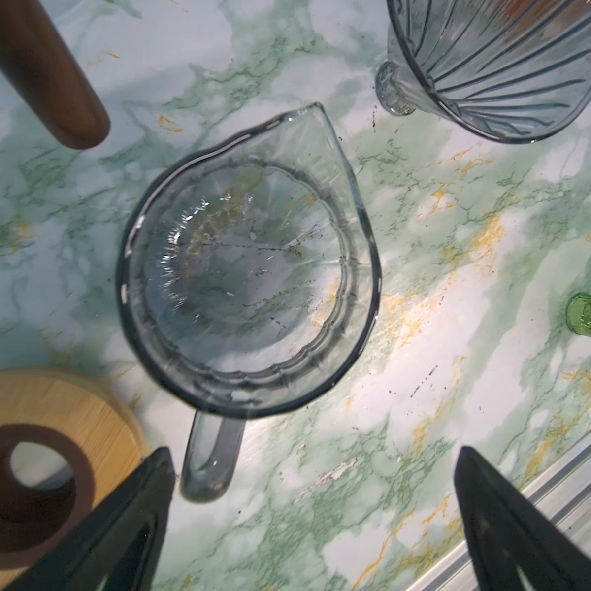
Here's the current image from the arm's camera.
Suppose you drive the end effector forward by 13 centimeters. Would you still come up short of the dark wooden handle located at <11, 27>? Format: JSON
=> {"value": false}
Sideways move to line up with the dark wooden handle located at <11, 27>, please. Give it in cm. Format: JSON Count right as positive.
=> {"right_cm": -8.5}
